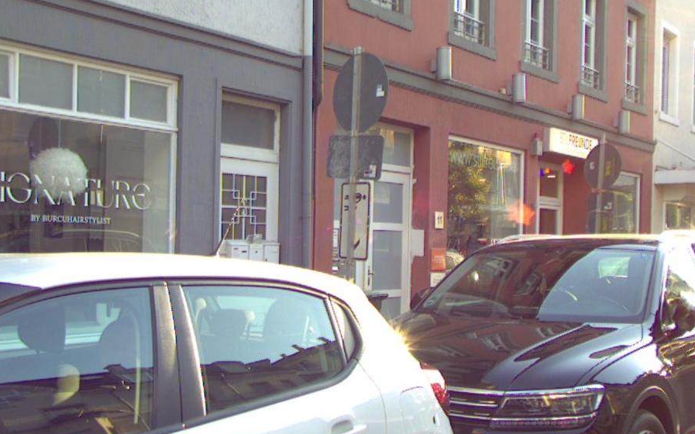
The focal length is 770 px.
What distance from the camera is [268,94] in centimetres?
857

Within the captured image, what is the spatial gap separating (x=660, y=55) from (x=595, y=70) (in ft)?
11.1

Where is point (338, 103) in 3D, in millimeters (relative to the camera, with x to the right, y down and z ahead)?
(-87, -872, 6264)

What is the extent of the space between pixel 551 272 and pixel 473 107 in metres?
6.28

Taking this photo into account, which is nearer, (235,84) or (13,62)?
(13,62)

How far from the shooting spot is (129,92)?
717cm

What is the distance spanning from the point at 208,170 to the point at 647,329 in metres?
4.70

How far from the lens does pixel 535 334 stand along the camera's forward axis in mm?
4312

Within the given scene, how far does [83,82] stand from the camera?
7.00 metres

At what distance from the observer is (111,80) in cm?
742

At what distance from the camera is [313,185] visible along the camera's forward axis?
9.00 metres

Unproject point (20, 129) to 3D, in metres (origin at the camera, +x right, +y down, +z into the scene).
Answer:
(-4.57, -1.20, 10.25)

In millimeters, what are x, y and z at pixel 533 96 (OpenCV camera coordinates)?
(3029, -1933, 13673)

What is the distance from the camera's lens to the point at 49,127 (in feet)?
32.1

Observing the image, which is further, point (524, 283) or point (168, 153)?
point (168, 153)

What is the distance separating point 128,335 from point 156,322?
0.15 meters

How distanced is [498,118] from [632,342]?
897cm

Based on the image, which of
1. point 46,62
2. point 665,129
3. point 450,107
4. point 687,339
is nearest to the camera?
point 687,339

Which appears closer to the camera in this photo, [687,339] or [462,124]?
[687,339]

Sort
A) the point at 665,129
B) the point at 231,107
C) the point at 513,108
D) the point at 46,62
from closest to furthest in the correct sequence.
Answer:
the point at 46,62 < the point at 231,107 < the point at 513,108 < the point at 665,129

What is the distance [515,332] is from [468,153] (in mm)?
10638

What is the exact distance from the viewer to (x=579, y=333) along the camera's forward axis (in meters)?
4.25

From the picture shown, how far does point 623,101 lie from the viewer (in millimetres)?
16986
